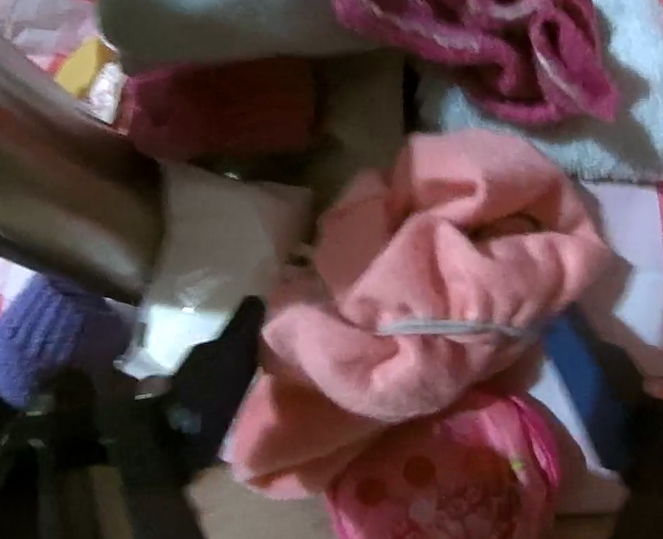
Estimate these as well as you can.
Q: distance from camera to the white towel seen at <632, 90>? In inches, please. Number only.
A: 4.5
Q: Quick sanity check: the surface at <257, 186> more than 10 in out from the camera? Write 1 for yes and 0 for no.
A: 0
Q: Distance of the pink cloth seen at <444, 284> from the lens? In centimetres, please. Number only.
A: 9.6
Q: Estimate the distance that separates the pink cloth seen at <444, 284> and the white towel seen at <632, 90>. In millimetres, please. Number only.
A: 103
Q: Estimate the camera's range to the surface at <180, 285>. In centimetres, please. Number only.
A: 14.5
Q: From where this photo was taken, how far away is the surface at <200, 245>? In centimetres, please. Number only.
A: 14.2
